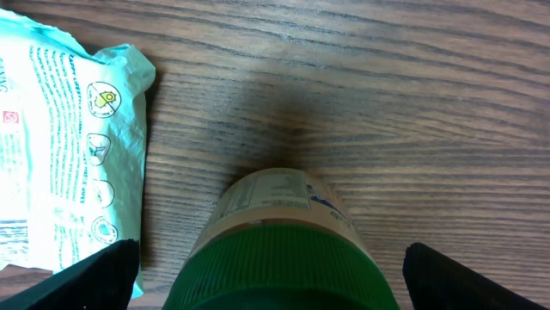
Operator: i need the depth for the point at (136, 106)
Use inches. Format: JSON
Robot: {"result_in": 4.4}
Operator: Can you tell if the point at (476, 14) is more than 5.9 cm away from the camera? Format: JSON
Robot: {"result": true}
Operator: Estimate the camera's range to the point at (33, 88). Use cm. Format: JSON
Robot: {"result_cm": 10.3}
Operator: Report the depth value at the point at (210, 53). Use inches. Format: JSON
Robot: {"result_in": 4.9}
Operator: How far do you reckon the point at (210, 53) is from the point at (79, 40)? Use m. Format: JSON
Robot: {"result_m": 0.060}
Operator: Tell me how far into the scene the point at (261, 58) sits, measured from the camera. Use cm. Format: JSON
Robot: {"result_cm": 12.4}
